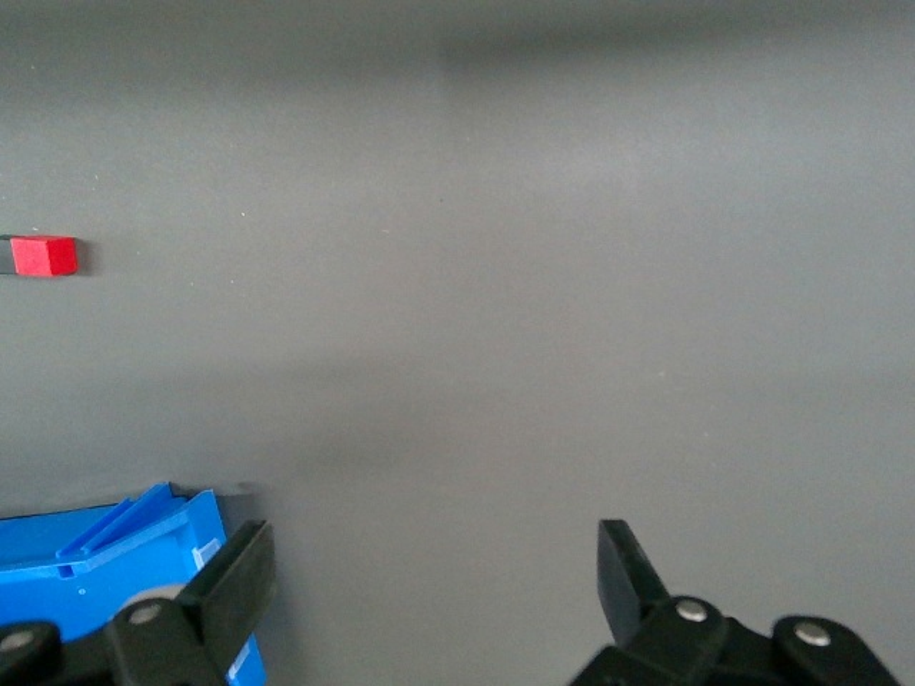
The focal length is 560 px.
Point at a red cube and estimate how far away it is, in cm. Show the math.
Location: (43, 257)
Opposite edges: (44, 236), (44, 276)
Size in pixels = 276 − 236 = 40 px
Physical size ≈ 3.9 cm
Distance from the camera = focal length × physical size ÷ size in pixels = 560 × 3.9 ÷ 40 = 54.6 cm
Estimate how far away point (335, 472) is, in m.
0.612
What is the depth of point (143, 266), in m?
0.563
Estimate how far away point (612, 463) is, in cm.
60.3
